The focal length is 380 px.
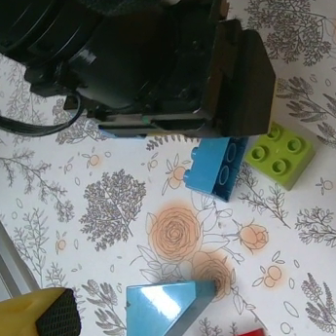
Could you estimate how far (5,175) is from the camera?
0.370 metres

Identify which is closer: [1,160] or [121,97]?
[121,97]

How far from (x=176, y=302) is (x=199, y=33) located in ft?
0.491

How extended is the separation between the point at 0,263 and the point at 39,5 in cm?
27.0

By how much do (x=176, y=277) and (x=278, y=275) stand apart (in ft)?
0.232

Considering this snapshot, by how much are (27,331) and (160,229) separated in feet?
0.668

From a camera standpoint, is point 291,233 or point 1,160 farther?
point 1,160

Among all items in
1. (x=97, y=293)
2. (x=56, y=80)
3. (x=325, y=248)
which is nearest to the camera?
(x=56, y=80)

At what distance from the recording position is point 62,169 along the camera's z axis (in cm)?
33.8

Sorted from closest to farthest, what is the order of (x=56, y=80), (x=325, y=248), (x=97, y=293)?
(x=56, y=80) < (x=325, y=248) < (x=97, y=293)

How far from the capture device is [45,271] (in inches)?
12.53

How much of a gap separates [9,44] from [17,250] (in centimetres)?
23.9

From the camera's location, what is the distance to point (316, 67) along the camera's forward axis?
252mm

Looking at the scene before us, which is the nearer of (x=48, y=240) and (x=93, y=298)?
(x=93, y=298)

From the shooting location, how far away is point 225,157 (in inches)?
9.30

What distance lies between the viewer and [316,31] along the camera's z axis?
259 millimetres

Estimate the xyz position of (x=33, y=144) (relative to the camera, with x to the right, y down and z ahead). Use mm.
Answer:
(-121, -22, 363)

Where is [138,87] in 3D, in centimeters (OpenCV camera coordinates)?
(-1.2, -3.6, 17.0)

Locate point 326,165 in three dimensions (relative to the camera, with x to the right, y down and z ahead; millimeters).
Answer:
(101, -2, 233)

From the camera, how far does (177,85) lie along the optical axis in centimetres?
16.7

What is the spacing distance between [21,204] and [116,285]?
124mm

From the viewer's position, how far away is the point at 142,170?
0.980ft

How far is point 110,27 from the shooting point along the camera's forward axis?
14.7 cm
